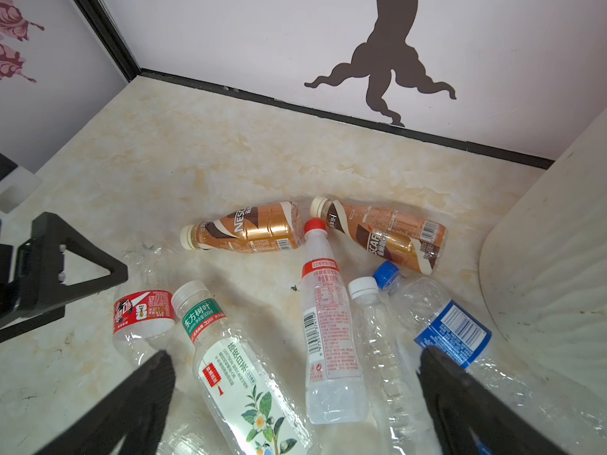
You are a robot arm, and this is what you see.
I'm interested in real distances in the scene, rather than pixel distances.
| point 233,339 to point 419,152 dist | 37 centimetres |
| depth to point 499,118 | 40 centimetres |
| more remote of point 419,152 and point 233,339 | point 419,152 |
